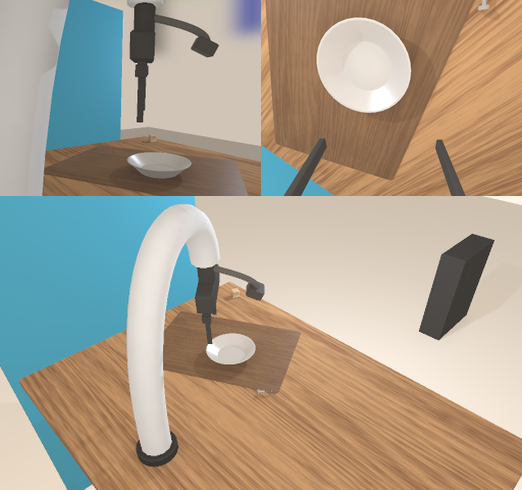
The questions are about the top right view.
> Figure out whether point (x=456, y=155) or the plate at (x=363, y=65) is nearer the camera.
The plate at (x=363, y=65).
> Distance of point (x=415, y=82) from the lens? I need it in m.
0.259 m.
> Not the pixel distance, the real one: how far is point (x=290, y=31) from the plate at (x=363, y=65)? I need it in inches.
4.9 in.
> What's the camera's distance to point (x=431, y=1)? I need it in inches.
8.2 in.
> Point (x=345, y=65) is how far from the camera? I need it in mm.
258 mm.
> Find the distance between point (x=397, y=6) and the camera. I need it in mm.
216 mm.
